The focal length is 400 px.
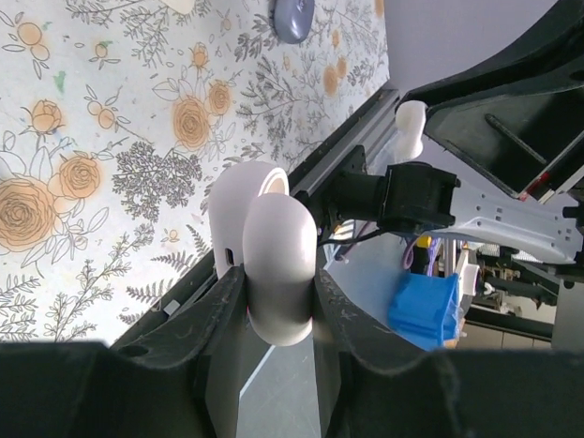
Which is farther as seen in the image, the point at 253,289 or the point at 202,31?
the point at 202,31

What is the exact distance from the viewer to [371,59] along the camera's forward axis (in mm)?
643

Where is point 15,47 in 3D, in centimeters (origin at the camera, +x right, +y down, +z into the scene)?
(-14.8, -9.2, 21.2)

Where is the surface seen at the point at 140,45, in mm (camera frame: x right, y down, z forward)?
(-106, -120, 278)

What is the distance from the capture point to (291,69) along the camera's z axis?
0.444m

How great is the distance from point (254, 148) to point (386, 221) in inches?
7.63

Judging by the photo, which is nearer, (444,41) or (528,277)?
(444,41)

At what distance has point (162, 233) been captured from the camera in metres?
0.312

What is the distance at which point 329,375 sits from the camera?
8.3 cm

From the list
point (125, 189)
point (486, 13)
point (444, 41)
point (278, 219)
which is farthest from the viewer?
point (444, 41)

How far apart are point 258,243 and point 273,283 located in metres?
0.014

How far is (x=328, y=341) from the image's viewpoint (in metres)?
0.088

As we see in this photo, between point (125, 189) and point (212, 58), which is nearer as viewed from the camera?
point (125, 189)

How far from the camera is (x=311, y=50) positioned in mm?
480

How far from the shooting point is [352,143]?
1.960 ft

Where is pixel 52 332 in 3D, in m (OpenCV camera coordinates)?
(-0.148, 0.070, 0.244)

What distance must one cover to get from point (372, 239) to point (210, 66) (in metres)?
0.470

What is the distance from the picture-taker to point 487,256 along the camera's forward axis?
141.3 centimetres

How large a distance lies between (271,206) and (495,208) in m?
0.450

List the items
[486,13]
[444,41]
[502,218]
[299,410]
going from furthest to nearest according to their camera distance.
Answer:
[444,41], [486,13], [299,410], [502,218]

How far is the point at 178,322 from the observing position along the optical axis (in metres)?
0.091

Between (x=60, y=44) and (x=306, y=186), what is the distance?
1.022 feet
